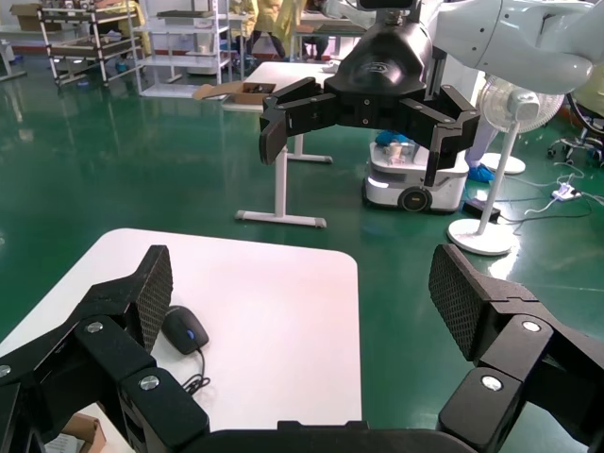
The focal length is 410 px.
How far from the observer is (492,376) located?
8.8cm

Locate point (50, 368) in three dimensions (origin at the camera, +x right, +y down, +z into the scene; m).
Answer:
(-0.061, 0.034, 0.095)

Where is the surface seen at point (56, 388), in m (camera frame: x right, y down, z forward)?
(-0.059, 0.039, 0.094)

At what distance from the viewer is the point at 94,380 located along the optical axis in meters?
0.103

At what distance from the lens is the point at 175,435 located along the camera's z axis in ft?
0.237

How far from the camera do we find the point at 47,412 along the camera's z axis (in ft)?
0.308

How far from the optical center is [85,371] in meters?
0.100

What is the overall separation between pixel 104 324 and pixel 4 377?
0.079 ft

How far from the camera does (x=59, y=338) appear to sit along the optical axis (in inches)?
3.96

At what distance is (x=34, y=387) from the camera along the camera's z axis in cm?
8.8

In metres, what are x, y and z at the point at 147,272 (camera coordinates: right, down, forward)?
(-0.052, 0.015, 0.135)

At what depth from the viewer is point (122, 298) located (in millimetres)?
119

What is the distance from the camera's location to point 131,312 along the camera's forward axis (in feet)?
0.384
